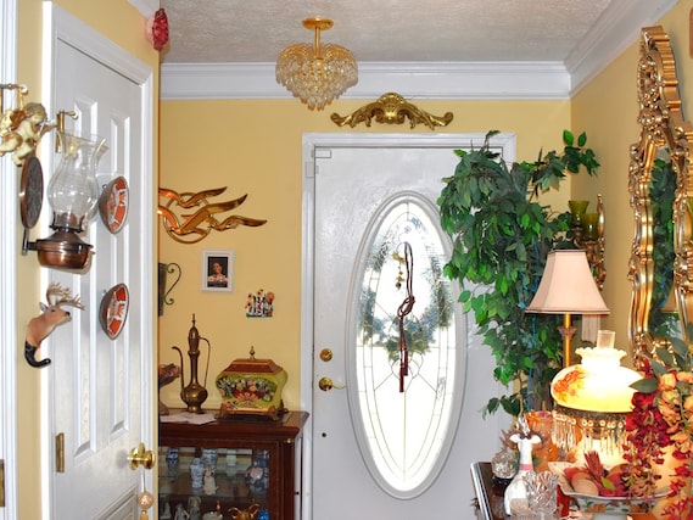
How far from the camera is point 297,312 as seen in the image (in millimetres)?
4322

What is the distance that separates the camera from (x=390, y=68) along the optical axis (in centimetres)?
426

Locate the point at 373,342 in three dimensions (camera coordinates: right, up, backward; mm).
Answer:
(138, -427, -4331)

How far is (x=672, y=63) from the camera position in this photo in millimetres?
2658

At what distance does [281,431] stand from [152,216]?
5.03 ft

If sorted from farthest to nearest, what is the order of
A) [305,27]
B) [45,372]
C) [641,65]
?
1. [305,27]
2. [641,65]
3. [45,372]

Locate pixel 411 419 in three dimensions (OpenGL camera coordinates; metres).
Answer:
(0.33, -0.82, -4.32)

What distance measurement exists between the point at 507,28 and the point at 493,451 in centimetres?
208

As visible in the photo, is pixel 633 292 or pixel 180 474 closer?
pixel 633 292

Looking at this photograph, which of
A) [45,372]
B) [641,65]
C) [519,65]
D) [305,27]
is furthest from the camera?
[519,65]

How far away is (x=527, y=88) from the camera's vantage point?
13.9ft

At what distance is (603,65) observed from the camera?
11.7ft

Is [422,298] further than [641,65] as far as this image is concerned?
Yes

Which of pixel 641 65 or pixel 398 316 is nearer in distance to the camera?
pixel 641 65

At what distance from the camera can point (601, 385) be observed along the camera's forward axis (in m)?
2.46

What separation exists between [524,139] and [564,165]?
656 millimetres

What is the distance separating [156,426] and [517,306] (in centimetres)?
161

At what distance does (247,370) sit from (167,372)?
425mm

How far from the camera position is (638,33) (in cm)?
308

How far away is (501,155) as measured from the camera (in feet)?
14.1

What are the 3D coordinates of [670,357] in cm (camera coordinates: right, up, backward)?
(76, -23, -197)

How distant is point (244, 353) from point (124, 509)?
186cm

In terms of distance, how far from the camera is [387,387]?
14.2ft
